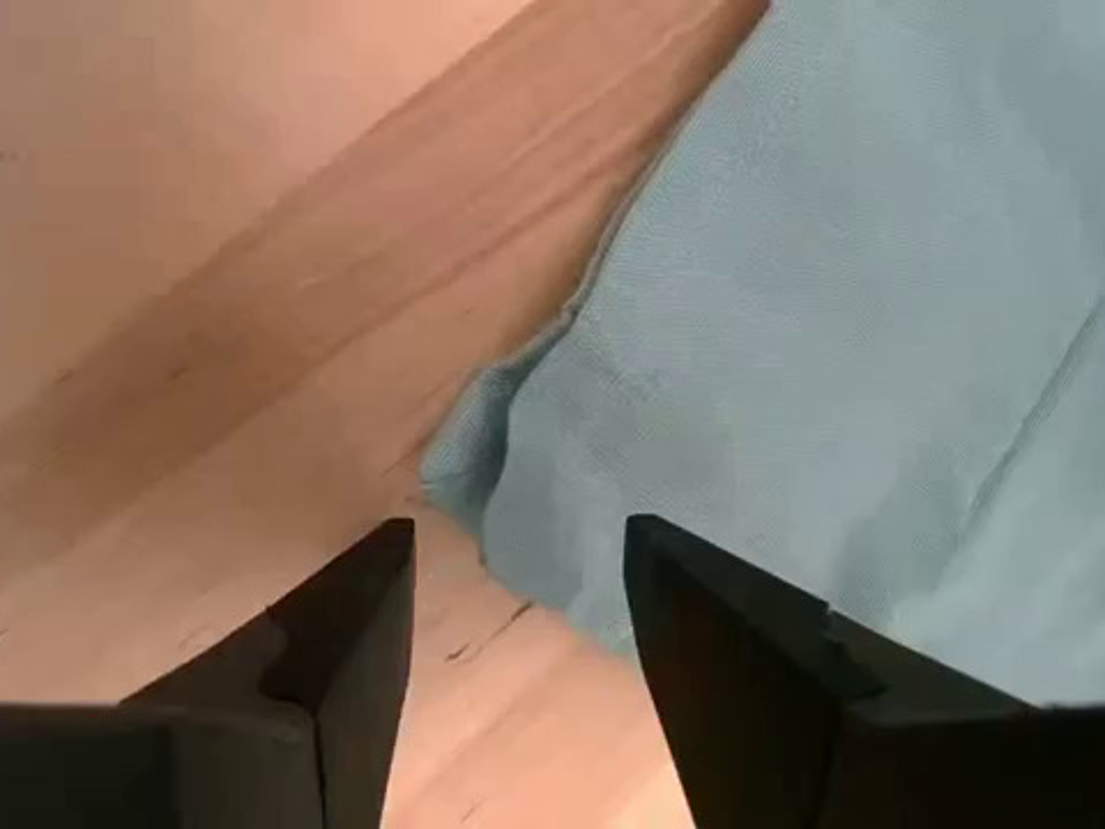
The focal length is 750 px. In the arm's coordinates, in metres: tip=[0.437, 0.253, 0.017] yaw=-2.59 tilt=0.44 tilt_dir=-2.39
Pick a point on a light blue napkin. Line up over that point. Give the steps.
Light blue napkin: at (852, 371)
Spot straight below the gripper: (503, 534)
Gap right in the image ≈ 0.070 m
Gap up in the image ≈ 0.020 m
Image right, in the arm's axes = (cos(yaw), sin(yaw)) = (cos(-2.59), sin(-2.59)) = (-0.852, -0.524)
Image up, in the arm's axes = (-sin(yaw), cos(yaw)) = (0.524, -0.852)
Move = gap right × image right + gap up × image up = 0.070 × (-0.852, -0.524) + 0.020 × (0.524, -0.852) = (-0.049, -0.054) m
Target = tip + move = (0.437, 0.253) + (-0.049, -0.054) = (0.388, 0.199) m
Distance to move = √((-0.049)² + (-0.054)²) = 0.073 m
Lined up already (within 0.02 m)? 0.073 ≥ 0.02, so no
